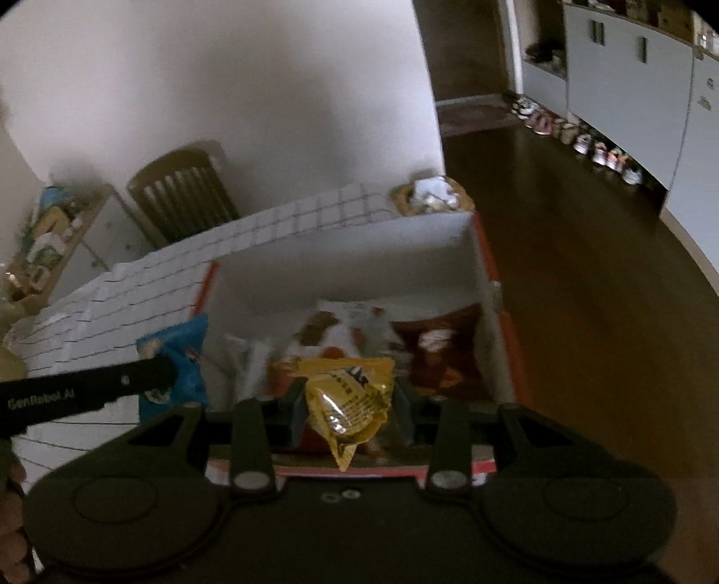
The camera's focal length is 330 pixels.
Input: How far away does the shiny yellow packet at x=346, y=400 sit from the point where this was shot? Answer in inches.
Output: 5.0
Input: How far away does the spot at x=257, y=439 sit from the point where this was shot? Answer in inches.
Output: 2.9
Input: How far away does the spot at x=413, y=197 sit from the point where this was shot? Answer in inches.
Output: 48.1
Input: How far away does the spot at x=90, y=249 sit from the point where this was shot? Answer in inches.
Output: 36.8
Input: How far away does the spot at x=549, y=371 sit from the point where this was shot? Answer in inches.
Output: 39.2
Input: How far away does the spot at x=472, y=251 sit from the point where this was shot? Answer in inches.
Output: 12.3
